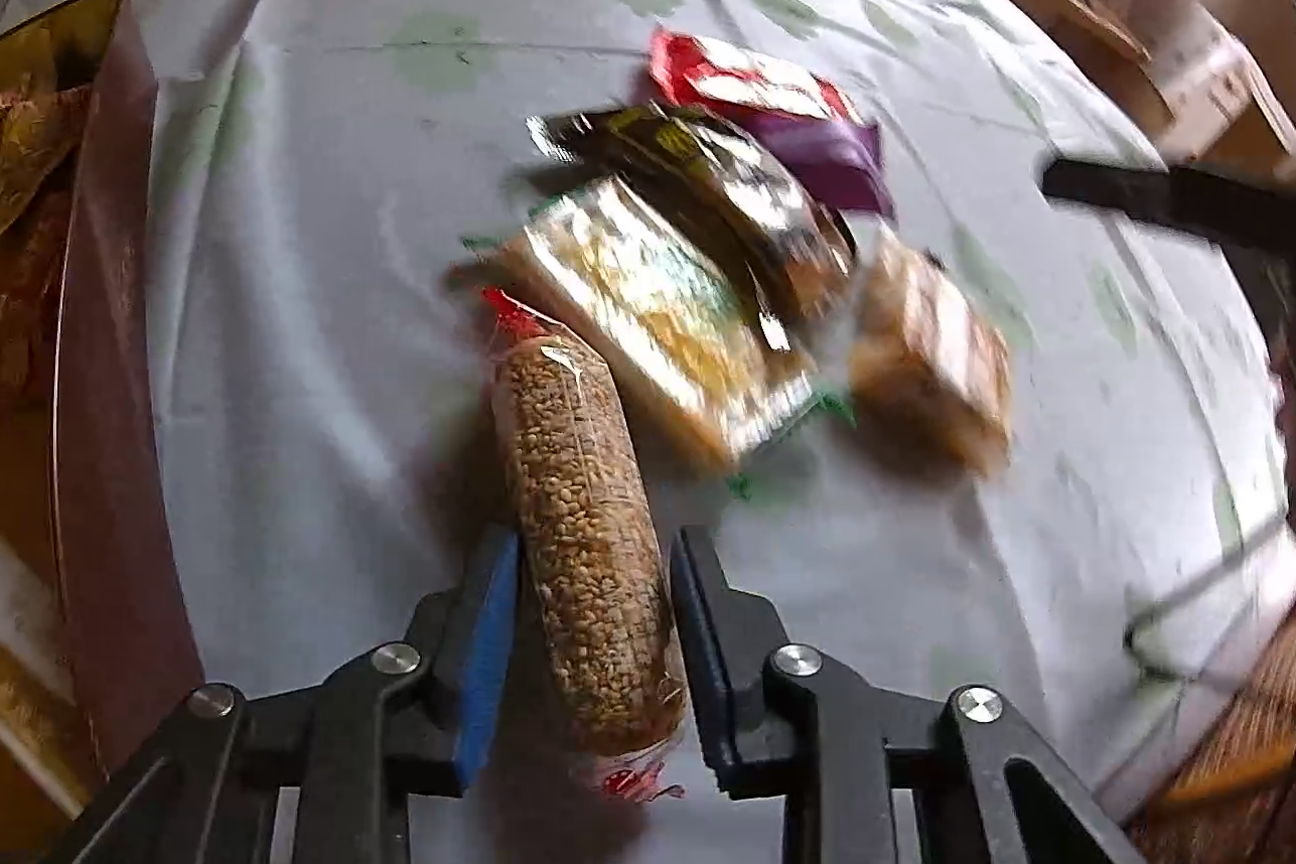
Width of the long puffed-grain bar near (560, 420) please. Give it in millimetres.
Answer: The true width of the long puffed-grain bar near (560, 420) is 24 mm.
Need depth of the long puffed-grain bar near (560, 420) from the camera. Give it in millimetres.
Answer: The camera depth at the long puffed-grain bar near (560, 420) is 123 mm.
